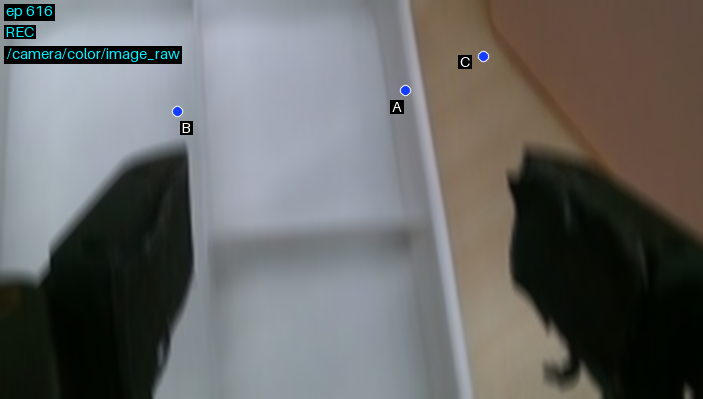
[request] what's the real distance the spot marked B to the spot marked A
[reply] roughly 8.8 cm
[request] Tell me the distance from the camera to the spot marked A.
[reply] roughly 21.2 cm
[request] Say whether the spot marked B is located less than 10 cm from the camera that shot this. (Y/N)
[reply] N
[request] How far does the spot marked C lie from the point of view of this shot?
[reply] roughly 24.1 cm
